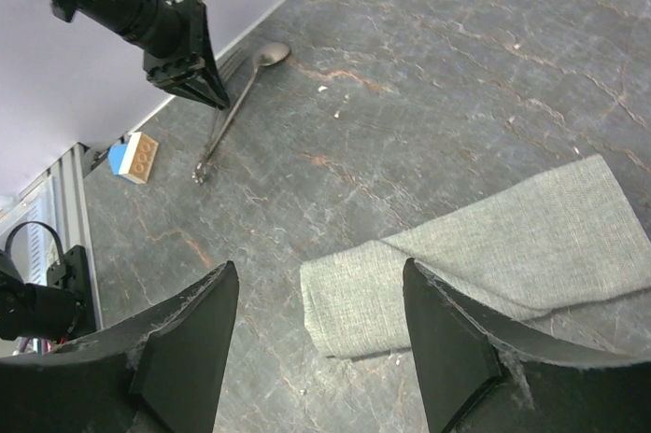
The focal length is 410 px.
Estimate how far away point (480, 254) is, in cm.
30.4
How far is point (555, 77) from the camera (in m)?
0.35
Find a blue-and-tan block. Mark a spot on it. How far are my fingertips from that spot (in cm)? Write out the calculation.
Where the fingertips would meet: pixel (319, 270), depth ~ 15.0 cm
Blue-and-tan block: pixel (135, 156), depth ~ 54.2 cm
Forward = object depth - fingertip depth = 54.2 - 15.0 = 39.2 cm
Right of the fingertips ~ -25.2 cm
Down from the fingertips ~ -11.0 cm
Straight-line distance = sqrt(forward**2 + right**2 + down**2) = sqrt(39.2**2 + (-25.2)**2 + (-11.0)**2) = 47.9 cm
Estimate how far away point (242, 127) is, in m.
0.51
